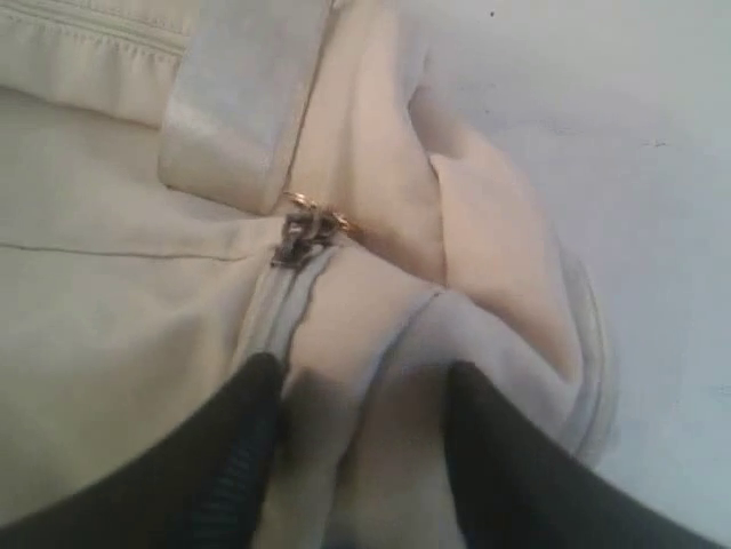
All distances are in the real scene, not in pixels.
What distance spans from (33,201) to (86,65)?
0.05 m

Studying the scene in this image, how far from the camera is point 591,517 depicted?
0.07m

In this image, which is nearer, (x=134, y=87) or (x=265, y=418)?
(x=265, y=418)

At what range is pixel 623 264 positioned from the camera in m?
0.28

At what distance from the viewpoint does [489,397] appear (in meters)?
0.10

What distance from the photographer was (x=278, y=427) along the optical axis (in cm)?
11.7

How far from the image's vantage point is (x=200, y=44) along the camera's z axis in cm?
18.7

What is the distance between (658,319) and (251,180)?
20.9cm

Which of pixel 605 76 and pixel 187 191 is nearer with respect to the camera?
pixel 187 191

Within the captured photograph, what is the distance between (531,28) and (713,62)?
0.290 ft

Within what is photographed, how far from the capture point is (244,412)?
91mm

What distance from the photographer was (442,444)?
11.7 centimetres

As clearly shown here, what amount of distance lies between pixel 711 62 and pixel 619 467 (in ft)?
0.66

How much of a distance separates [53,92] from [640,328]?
10.82 inches

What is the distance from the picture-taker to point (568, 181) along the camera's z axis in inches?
10.97

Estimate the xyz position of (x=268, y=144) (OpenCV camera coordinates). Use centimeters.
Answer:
(-3.2, -3.5, 18.7)

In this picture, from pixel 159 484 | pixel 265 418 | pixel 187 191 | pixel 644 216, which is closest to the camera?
pixel 159 484

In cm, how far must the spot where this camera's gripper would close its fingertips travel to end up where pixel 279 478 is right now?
2.4

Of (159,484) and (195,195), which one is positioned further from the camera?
(195,195)

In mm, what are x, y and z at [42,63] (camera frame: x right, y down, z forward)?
(-117, -68, 207)

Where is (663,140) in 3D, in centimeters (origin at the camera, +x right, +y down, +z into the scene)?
(14.5, -5.3, 27.6)

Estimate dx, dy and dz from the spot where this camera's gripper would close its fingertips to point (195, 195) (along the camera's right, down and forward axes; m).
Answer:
(-0.060, -0.051, 0.082)

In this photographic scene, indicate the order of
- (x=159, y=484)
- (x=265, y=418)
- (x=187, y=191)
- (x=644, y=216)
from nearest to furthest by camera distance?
1. (x=159, y=484)
2. (x=265, y=418)
3. (x=187, y=191)
4. (x=644, y=216)

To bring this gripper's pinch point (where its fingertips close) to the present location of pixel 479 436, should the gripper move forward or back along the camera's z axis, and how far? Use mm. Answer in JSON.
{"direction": "back", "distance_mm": 29}

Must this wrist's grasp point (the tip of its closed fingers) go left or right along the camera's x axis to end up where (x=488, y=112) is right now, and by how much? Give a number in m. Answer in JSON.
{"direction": "right", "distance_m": 0.062}

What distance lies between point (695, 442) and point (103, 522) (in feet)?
0.96

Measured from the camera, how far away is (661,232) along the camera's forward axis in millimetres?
276
